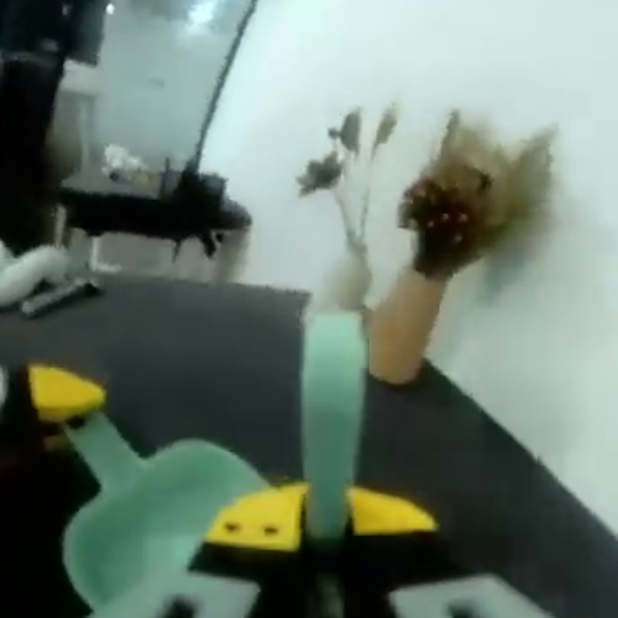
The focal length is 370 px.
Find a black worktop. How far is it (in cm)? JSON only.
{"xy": [279, 365], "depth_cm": 41.0}
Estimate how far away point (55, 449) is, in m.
0.177
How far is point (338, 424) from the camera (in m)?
0.069
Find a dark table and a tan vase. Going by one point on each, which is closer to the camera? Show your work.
Dark table: at (147, 217), depth ~ 103.8 cm
Tan vase: at (396, 330), depth ~ 42.6 cm
Comparison: 42.6 < 103.8
Closer to the camera: tan vase
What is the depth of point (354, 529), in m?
0.086
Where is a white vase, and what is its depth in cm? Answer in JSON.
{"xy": [347, 280], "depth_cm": 49.0}
